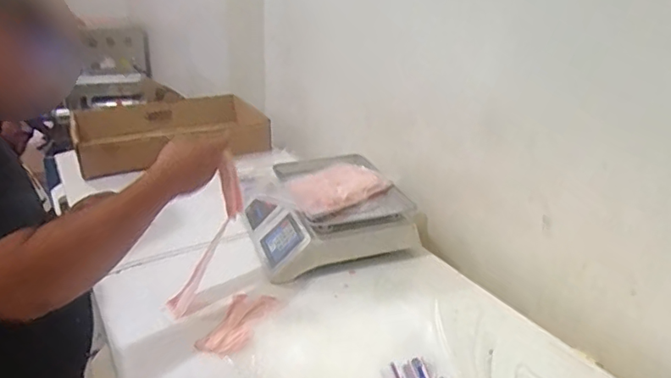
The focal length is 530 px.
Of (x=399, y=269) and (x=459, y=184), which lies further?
(x=459, y=184)

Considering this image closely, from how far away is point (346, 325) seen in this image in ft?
3.016

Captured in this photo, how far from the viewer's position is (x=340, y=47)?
1.652 m

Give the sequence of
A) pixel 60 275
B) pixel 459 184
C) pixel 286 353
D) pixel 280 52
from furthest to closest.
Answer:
pixel 280 52 > pixel 459 184 > pixel 286 353 > pixel 60 275

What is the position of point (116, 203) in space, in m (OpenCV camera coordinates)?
(-0.325, 0.022, 0.785)

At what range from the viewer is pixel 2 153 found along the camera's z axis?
1260 mm

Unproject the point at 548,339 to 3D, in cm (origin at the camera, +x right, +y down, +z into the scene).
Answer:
(35.2, 24.8, 87.4)

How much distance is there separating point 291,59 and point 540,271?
128.2 centimetres

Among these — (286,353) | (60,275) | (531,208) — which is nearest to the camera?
(60,275)

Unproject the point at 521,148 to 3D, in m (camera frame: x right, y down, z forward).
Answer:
(0.354, -0.077, 1.009)

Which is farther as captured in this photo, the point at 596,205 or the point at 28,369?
the point at 28,369

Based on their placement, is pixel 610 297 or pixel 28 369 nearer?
pixel 610 297

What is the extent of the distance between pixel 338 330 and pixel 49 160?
106.4 centimetres

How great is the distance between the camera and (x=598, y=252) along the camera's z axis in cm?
86.7

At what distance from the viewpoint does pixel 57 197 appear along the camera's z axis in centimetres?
152.3

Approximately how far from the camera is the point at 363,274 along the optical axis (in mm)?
1045

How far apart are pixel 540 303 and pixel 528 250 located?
103 millimetres

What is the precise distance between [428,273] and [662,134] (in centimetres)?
46.5

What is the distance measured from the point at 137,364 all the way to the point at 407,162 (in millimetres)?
788

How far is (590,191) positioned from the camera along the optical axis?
0.870 metres

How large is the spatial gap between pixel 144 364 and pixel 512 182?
740 mm

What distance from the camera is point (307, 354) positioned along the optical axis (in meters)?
0.848

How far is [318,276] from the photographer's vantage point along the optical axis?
1.046 metres
